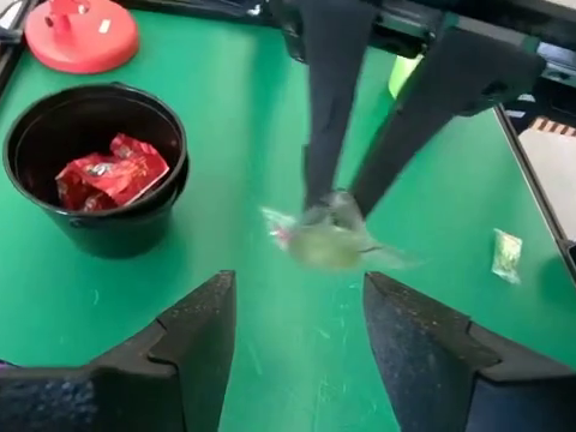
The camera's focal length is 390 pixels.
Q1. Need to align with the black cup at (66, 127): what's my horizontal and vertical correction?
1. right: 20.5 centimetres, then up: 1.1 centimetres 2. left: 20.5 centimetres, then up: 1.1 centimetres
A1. 2

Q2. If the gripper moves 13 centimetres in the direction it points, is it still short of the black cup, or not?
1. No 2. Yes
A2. 2

